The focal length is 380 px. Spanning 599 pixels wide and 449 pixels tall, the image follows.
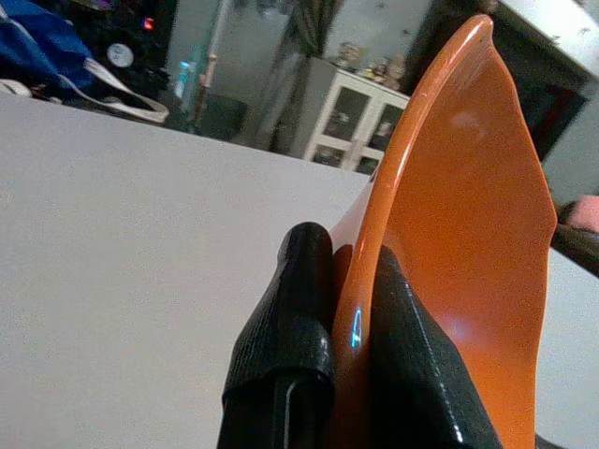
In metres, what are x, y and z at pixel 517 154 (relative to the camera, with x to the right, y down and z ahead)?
(0.088, -0.029, 0.153)

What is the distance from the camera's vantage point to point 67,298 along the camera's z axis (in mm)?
247

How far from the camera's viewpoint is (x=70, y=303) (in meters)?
0.245

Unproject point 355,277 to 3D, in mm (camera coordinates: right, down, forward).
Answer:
(9, 9, 65)

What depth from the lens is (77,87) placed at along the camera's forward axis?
25.48 inches

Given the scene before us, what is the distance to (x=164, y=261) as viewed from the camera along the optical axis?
1.048ft

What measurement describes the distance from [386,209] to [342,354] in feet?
0.088

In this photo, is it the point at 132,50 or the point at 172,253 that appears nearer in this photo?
the point at 172,253

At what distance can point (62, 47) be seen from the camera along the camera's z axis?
67.0cm

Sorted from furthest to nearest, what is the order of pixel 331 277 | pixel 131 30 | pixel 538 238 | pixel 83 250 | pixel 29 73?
pixel 131 30
pixel 29 73
pixel 83 250
pixel 538 238
pixel 331 277

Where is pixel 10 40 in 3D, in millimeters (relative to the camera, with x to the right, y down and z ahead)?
(-459, -291, 594)

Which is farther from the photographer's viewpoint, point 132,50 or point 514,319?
point 132,50

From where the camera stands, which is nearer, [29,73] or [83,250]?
[83,250]

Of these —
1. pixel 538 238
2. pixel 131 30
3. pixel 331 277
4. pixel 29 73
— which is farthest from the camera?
pixel 131 30

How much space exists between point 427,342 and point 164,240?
12.61 inches

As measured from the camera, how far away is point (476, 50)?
10.3 centimetres

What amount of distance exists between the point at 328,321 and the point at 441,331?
0.019 metres

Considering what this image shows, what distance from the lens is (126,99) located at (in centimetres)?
70.9

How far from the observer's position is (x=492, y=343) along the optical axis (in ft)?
0.610

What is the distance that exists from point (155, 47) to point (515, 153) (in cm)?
94.5

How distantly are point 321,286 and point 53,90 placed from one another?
0.719m

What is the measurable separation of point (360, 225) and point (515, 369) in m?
0.164

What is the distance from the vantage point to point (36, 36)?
633 millimetres
